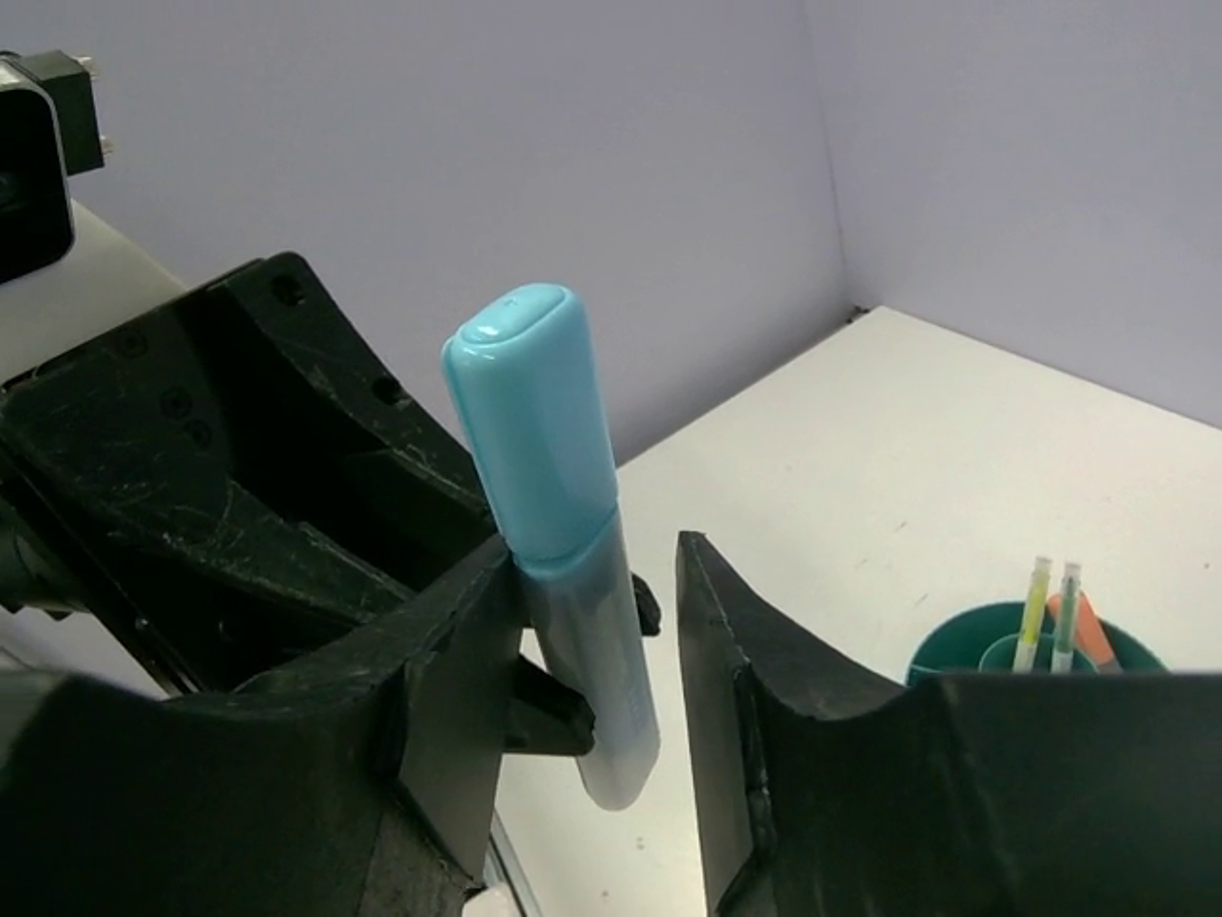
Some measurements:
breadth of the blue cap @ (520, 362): 2cm.
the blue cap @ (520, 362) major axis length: 4cm.
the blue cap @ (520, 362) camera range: 11cm.
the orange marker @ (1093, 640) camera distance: 45cm.
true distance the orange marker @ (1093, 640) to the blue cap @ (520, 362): 47cm.
